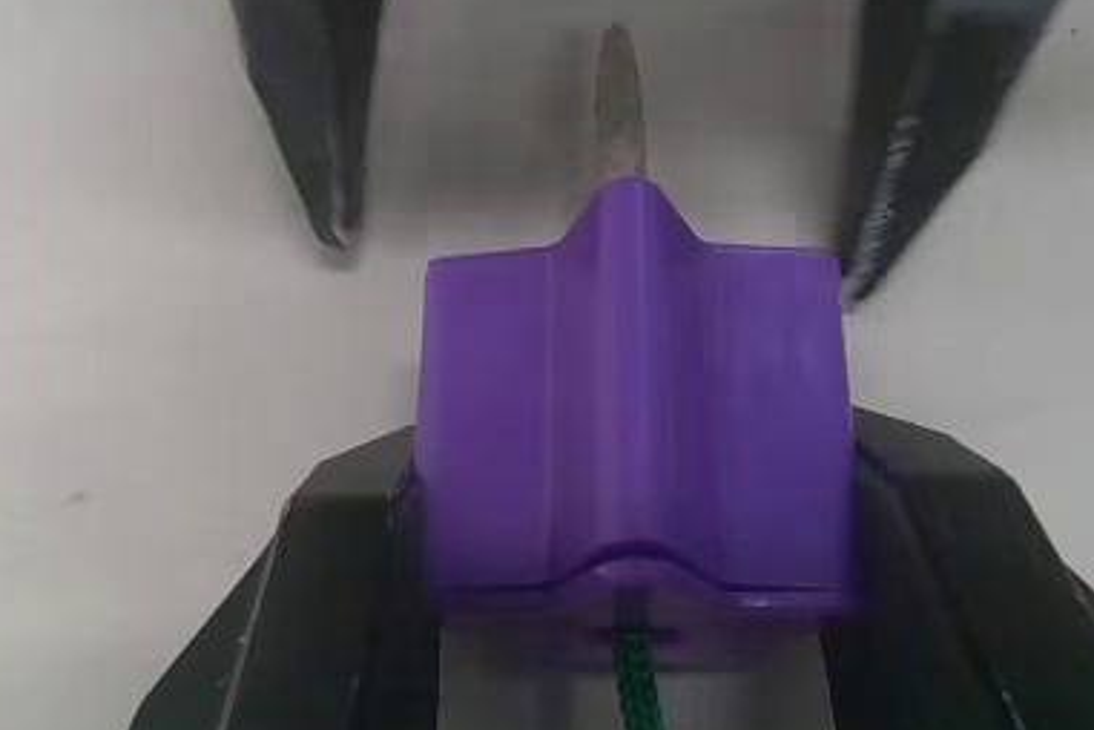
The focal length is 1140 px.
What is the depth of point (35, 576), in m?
0.10
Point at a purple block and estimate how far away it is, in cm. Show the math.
Location: (630, 395)
Opposite edges: (629, 179), (637, 621)
Size in pixels = √((637 − 629)² + (621 − 179)²) = 442 px
Actual size ≈ 3.1 cm
Depth = focal length × actual size ÷ size in pixels = 1140 × 3.1 ÷ 442 = 8.0 cm
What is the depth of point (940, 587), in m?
0.07
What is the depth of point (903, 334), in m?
0.10
